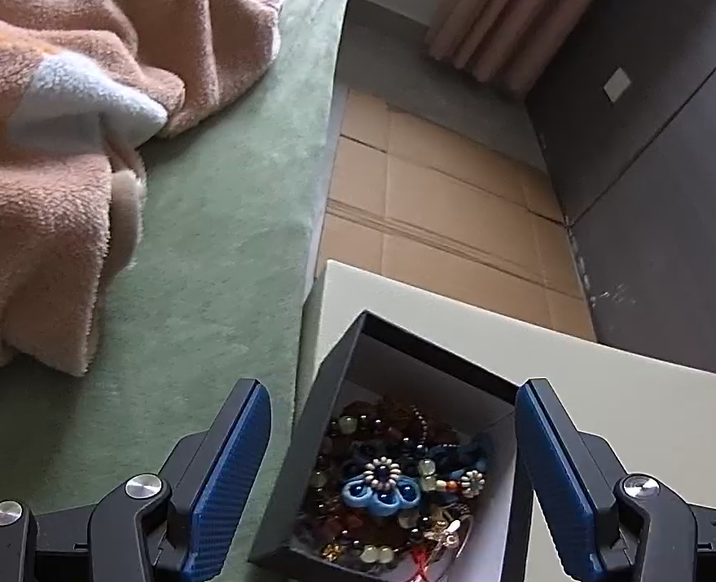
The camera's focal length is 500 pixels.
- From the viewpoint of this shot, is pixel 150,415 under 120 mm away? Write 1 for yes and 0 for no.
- 0
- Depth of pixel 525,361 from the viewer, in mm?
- Close to 334 mm.
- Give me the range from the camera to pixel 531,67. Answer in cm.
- The depth is 151.9 cm.
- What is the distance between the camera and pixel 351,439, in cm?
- 21.4 cm from the camera.
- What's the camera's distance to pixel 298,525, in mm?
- Pixel 298,525 sits about 203 mm away.
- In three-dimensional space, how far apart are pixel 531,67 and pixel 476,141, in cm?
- I'd say 42.8 cm.
